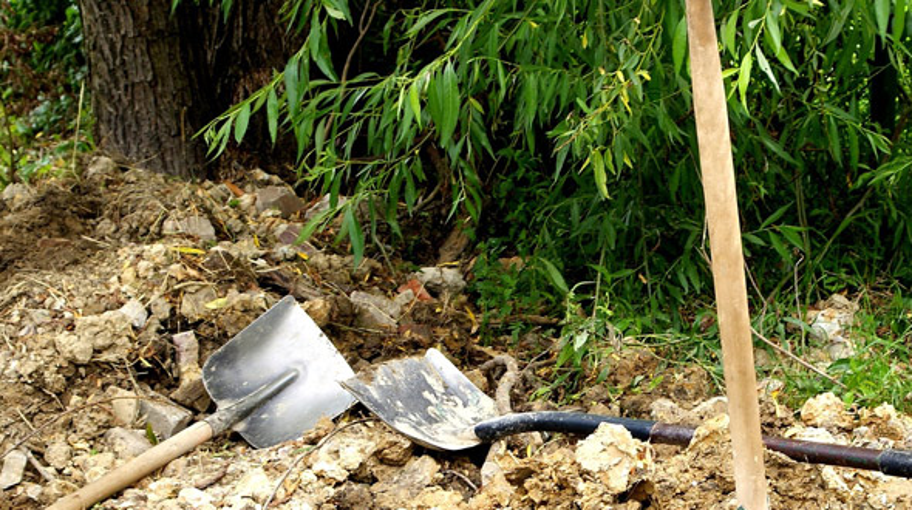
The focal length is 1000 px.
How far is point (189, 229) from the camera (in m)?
3.572
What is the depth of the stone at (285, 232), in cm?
378.1
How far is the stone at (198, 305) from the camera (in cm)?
311.5
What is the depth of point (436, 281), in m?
3.668
